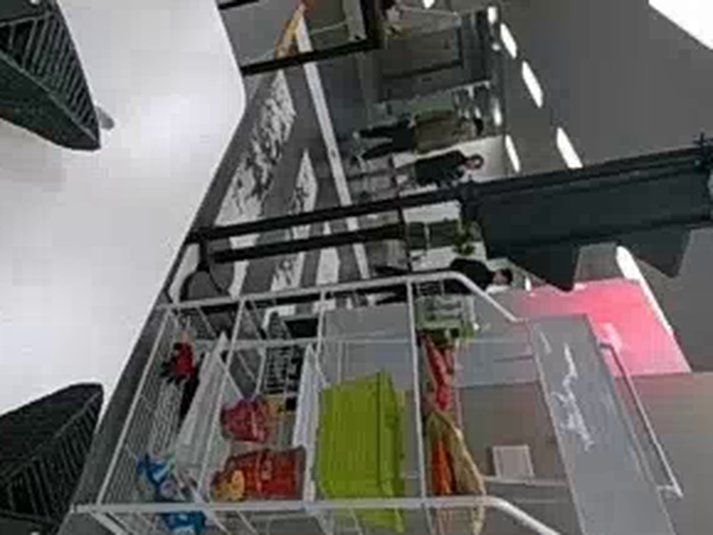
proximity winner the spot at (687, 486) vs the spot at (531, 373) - The spot at (687, 486).
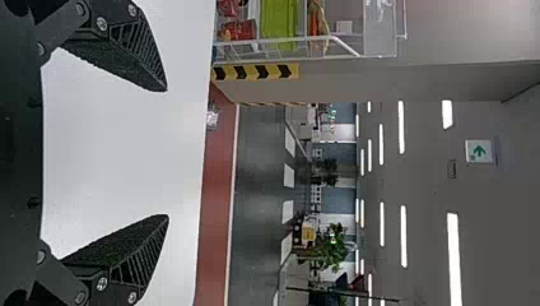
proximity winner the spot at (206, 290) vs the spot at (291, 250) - The spot at (206, 290).
